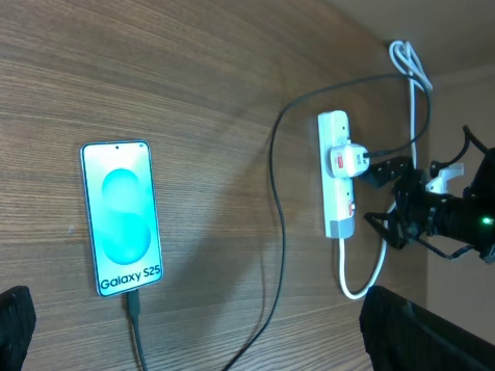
TCP lateral offset to the phone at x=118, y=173: left by 80 mm
fingertips to the phone along approach axis: 229 mm
